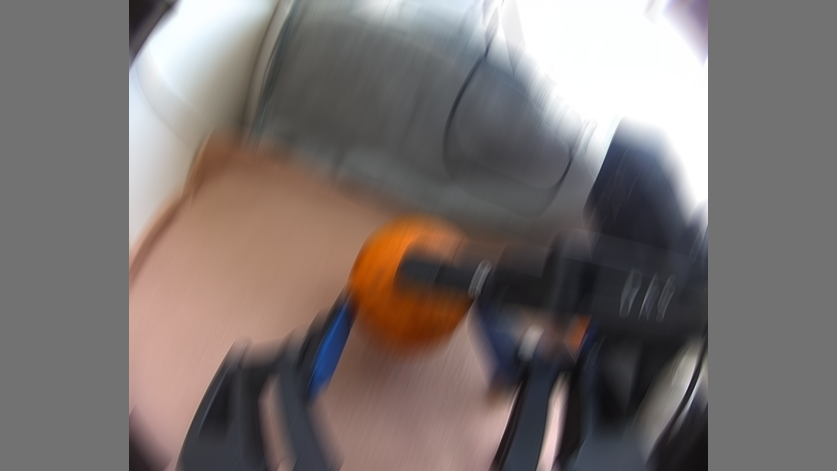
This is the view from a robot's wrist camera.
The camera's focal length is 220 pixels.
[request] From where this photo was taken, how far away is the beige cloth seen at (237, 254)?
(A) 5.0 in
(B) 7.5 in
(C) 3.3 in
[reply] (A) 5.0 in
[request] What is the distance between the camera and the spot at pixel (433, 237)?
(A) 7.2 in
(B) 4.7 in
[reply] (B) 4.7 in
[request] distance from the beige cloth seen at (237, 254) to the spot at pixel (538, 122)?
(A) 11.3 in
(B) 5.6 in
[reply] (A) 11.3 in
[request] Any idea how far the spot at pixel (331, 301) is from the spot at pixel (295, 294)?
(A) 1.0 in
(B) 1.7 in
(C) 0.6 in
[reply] (A) 1.0 in
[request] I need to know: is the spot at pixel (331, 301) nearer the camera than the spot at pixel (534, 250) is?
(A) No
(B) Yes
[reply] (B) Yes
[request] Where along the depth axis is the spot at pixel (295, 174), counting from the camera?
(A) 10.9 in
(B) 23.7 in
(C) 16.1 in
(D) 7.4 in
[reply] (D) 7.4 in
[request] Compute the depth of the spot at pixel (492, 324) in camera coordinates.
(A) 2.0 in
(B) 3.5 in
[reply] (B) 3.5 in
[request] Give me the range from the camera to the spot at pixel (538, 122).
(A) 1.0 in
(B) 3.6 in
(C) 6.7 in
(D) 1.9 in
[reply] (C) 6.7 in
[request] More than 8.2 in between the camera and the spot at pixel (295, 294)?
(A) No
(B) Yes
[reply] (A) No
